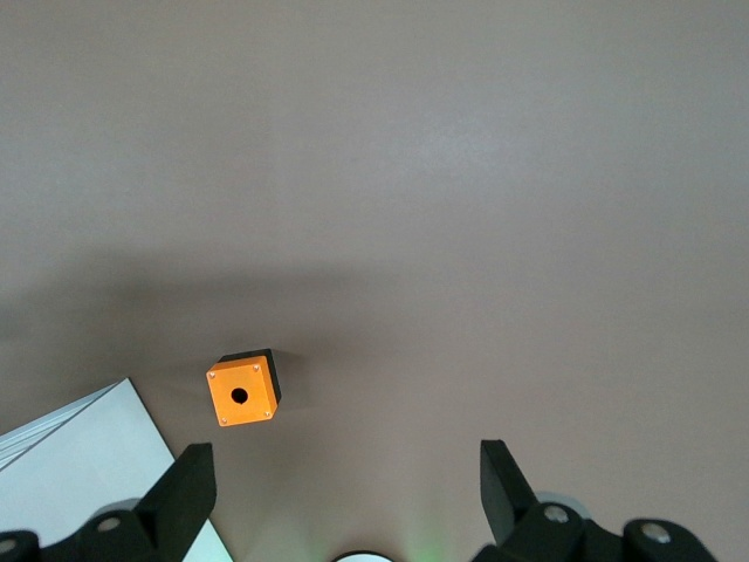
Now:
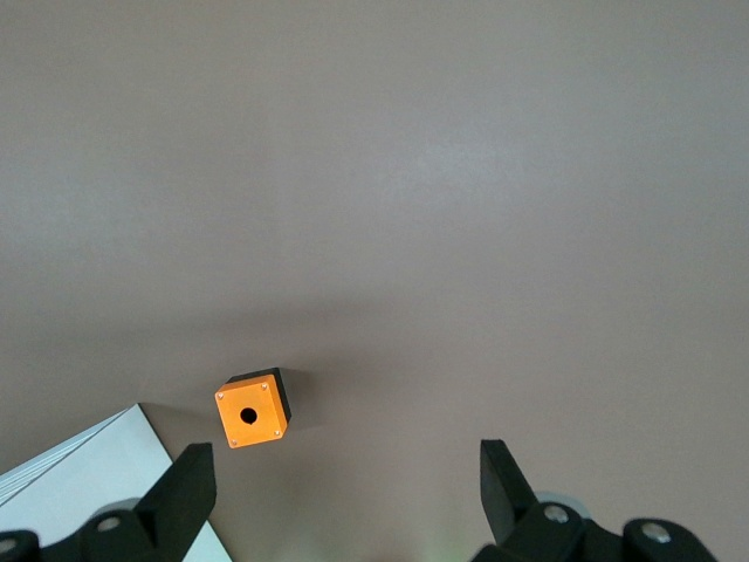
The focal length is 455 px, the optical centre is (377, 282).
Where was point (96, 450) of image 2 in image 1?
[86, 423]
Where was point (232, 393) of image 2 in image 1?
[223, 373]
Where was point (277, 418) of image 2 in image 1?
[268, 399]
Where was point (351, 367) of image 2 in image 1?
[343, 351]
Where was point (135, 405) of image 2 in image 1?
[125, 379]
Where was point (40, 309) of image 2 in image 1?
[30, 279]
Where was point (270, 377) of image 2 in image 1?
[262, 358]
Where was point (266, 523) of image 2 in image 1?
[252, 499]
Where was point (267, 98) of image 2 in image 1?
[271, 76]
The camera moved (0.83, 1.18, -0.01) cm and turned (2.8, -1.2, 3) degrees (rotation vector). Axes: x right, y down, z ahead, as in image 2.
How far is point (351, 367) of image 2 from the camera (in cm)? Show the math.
In image 1: (343, 351)
Lens distortion: small
Corrected for the turn = (343, 351) rotated by (-2.8, 1.2, -3) degrees = (357, 375)
Disparity in y = 375 − 367 = 8 px, too small to triangulate
Estimated depth ≈ 63.6 cm
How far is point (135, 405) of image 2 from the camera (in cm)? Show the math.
In image 1: (125, 379)
Lens distortion: small
Corrected for the turn = (125, 379) rotated by (-2.8, 1.2, -3) degrees = (140, 414)
Disparity in y = 414 − 405 = 9 px, too small to triangulate
Estimated depth ≈ 63.4 cm
